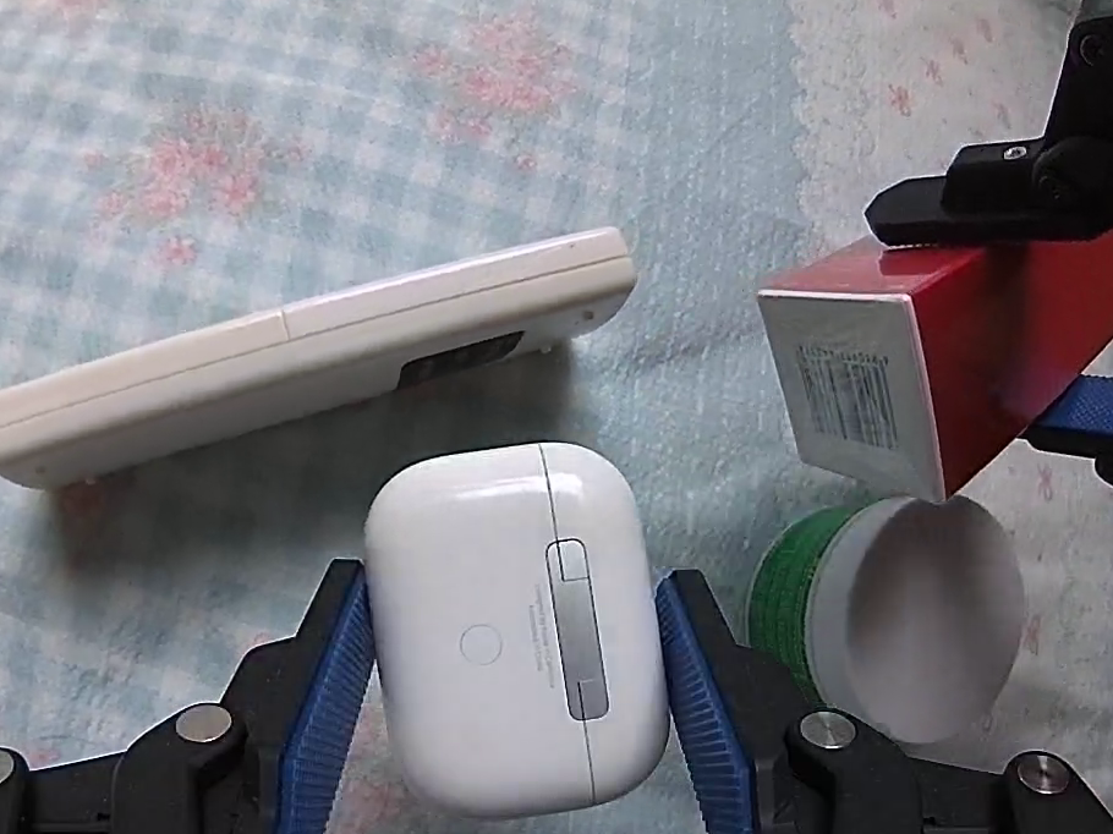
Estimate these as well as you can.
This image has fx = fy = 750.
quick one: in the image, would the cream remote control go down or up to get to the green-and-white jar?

Down.

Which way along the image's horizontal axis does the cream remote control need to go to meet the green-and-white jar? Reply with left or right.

Right.

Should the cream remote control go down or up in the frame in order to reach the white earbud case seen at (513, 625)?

Down.

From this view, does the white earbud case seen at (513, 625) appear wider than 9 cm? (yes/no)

No.

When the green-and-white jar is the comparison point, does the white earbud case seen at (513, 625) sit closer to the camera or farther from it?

Closer.

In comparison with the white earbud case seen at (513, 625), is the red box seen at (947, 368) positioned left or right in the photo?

Right.

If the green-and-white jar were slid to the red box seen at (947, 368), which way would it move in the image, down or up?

Up.

